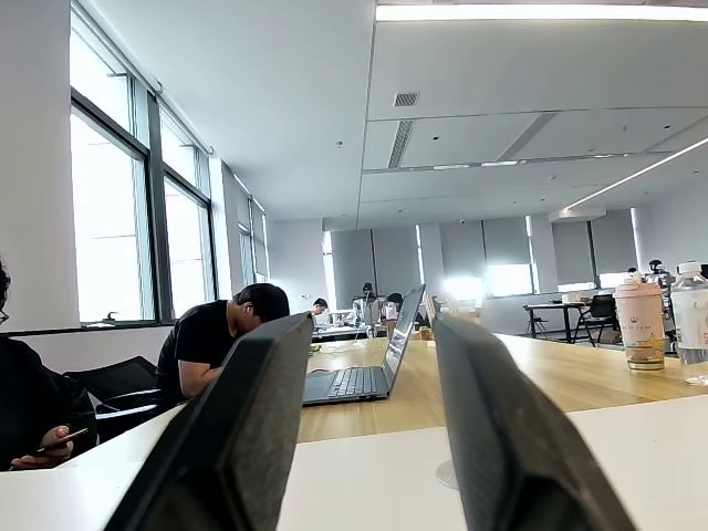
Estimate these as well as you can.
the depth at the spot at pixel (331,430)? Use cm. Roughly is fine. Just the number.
43
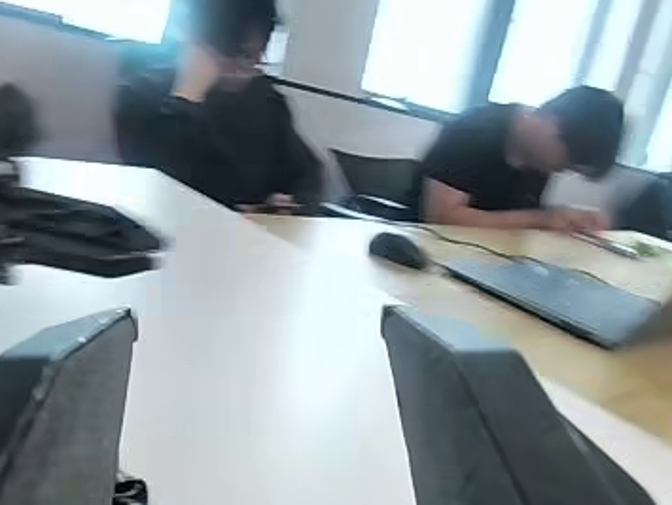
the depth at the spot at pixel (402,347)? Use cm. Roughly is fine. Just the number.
10
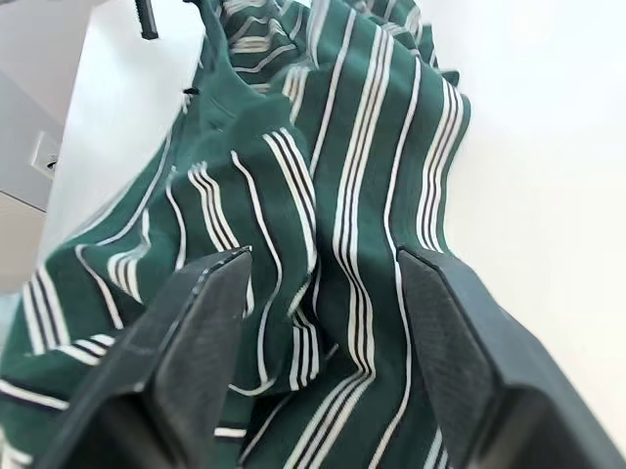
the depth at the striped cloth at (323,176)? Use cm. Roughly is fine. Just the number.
15
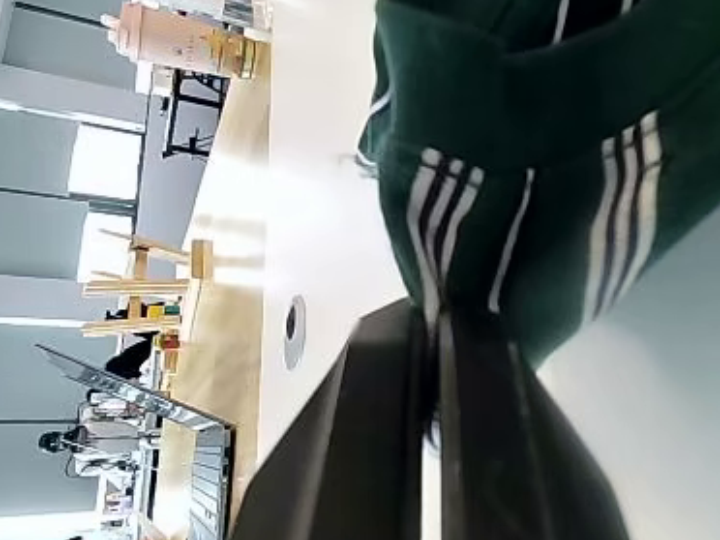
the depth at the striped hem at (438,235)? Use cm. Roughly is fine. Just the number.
9
